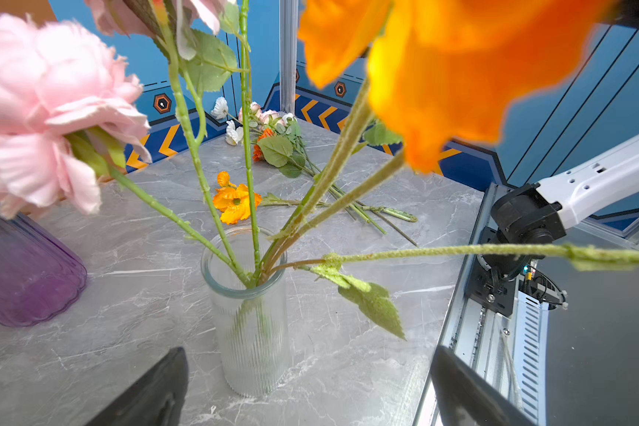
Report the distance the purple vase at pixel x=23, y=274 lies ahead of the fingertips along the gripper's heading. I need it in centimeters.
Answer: 19 centimeters
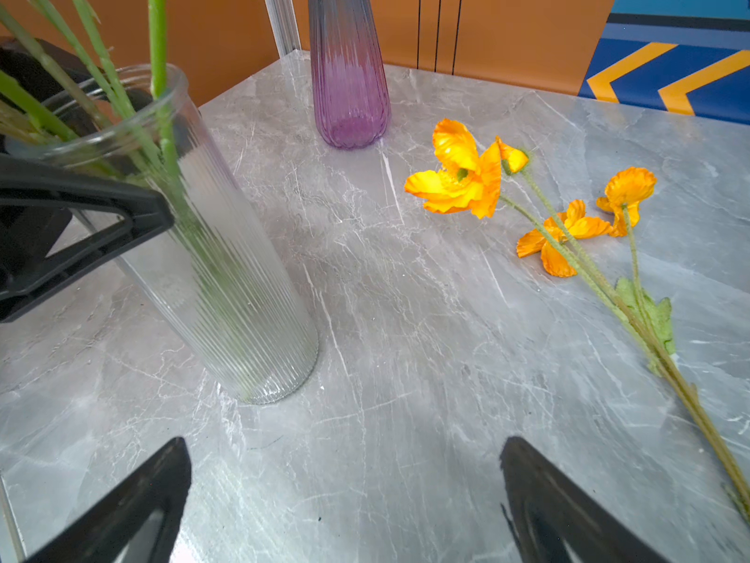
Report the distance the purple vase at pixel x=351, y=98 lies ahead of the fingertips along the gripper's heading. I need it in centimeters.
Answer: 39 centimeters
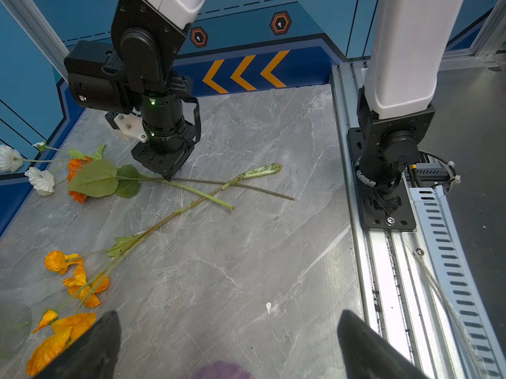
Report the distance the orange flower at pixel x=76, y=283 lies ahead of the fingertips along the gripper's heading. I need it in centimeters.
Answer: 21 centimeters
